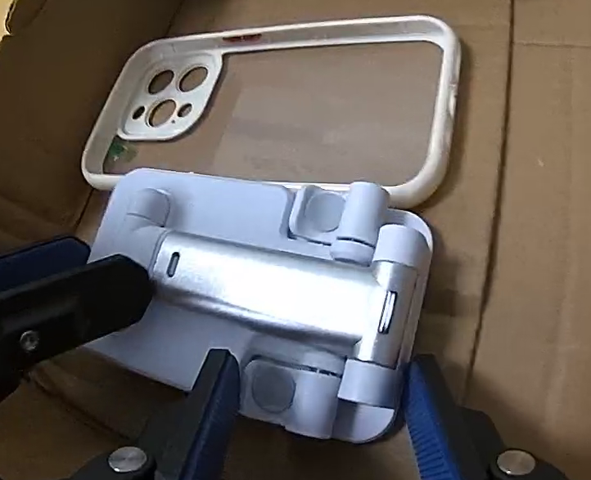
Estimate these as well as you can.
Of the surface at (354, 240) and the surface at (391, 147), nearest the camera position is the surface at (354, 240).
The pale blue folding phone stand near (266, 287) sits 126 mm from the camera.
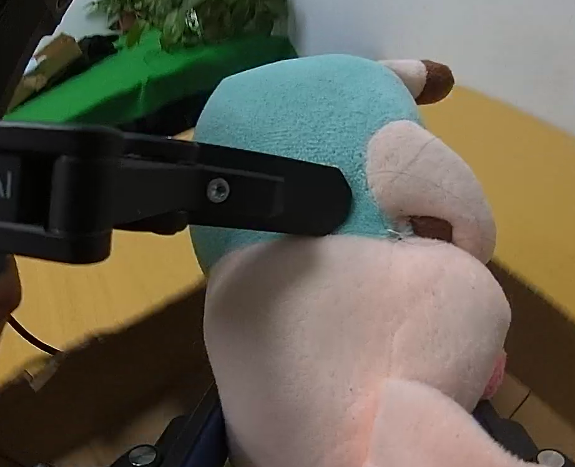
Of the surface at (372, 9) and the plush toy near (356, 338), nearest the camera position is the plush toy near (356, 338).
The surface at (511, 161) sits 429 mm from the camera.
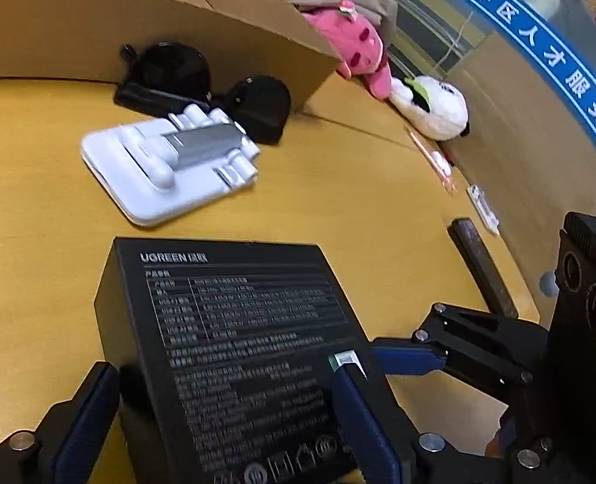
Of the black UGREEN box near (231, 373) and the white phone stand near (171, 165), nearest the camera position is the black UGREEN box.
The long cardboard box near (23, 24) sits 132 mm from the camera.
